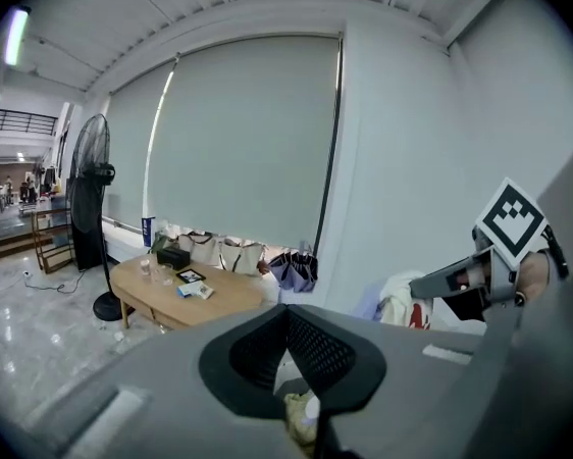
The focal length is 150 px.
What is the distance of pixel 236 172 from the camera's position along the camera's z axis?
1.07 meters

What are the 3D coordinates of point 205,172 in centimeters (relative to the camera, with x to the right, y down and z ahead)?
(-65.0, -45.7, 111.2)

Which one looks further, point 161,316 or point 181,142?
point 181,142

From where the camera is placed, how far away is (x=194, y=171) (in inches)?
44.37

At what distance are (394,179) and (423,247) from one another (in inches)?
19.23

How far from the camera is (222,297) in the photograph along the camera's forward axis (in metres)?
0.71

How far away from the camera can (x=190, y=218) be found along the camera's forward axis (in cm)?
120.6

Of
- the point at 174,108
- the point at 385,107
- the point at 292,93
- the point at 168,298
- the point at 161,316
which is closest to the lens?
the point at 161,316

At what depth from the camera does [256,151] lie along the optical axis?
102.3cm

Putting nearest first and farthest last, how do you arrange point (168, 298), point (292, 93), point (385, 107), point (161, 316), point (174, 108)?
point (161, 316), point (168, 298), point (385, 107), point (292, 93), point (174, 108)

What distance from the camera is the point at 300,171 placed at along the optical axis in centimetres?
99.9

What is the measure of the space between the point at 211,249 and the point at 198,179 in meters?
0.59

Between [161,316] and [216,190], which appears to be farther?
[216,190]

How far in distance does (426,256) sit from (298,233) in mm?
901

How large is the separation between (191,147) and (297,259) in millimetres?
1273

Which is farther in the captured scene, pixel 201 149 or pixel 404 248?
pixel 201 149

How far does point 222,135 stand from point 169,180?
65.8cm

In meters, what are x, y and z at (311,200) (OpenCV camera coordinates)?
(0.167, -0.195, 1.014)

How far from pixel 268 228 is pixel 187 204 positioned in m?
0.77

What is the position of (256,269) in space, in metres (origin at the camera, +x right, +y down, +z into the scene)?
(-0.208, 0.279, 1.033)

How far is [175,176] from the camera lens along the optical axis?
3.821 feet

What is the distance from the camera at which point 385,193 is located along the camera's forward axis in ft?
2.64

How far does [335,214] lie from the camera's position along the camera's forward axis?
856mm
